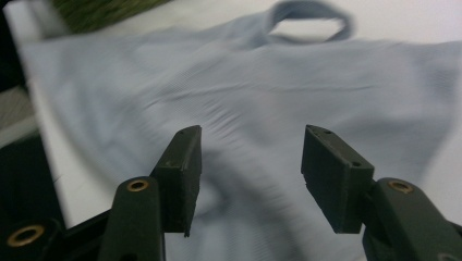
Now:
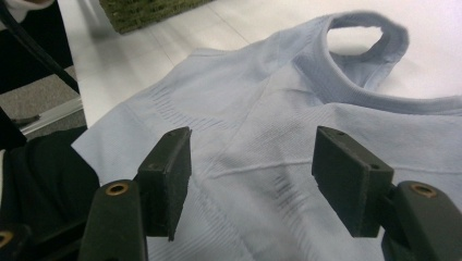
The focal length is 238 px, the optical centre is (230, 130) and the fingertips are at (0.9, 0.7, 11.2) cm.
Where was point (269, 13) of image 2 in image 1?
[221, 11]
